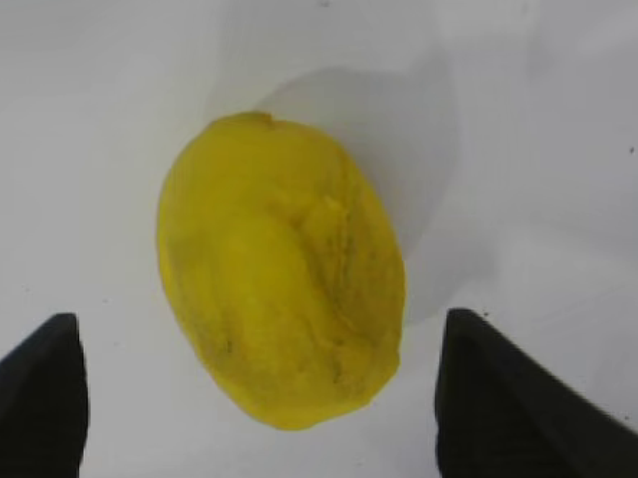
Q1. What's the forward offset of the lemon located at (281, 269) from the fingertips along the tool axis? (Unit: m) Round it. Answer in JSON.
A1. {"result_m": 0.03}

